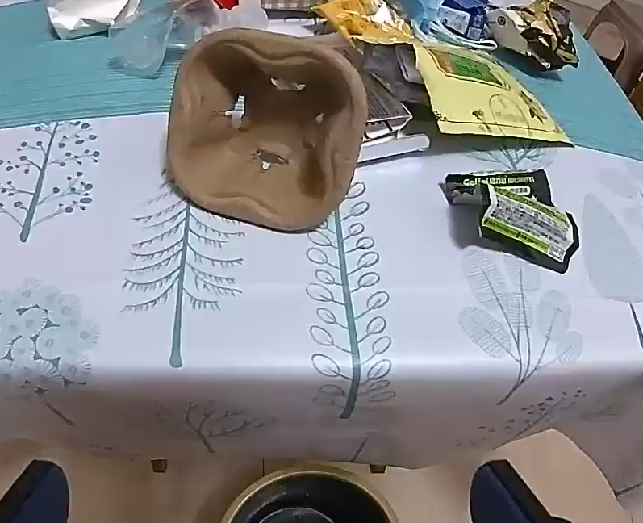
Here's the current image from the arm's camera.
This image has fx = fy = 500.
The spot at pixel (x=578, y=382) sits 256 mm from the camera.
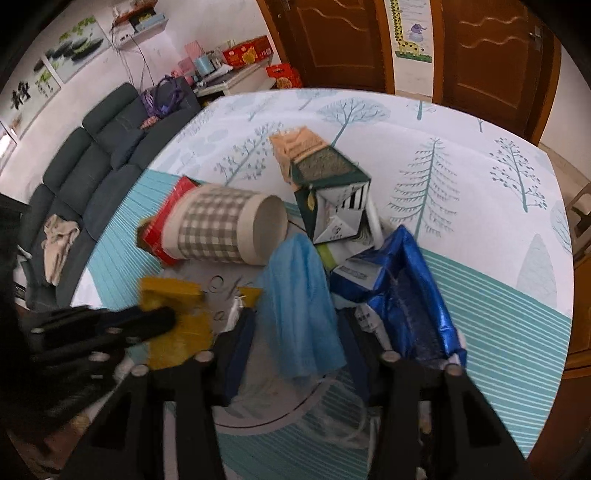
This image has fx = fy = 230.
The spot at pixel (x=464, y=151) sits 180 mm from the camera.
